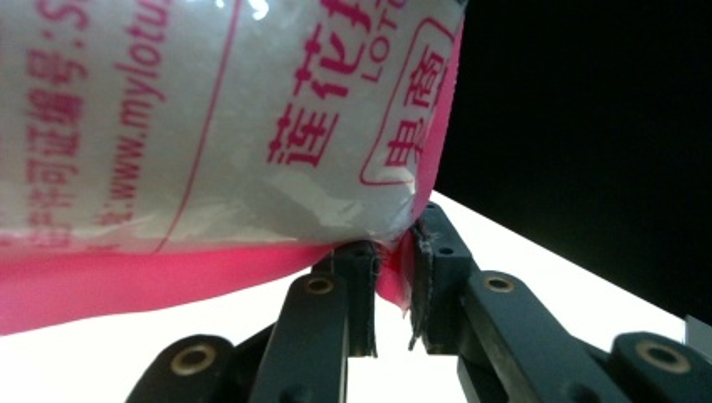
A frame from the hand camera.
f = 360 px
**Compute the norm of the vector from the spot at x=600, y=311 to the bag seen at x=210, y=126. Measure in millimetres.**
Around 276 mm.

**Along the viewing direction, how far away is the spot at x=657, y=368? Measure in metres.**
Around 0.052 m.

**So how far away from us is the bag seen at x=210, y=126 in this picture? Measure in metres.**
Around 0.054 m.

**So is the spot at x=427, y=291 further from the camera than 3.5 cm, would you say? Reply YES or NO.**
YES.

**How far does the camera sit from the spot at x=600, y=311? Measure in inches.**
Around 9.5 in.

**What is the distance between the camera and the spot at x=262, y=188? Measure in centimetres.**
Around 6.5 cm.

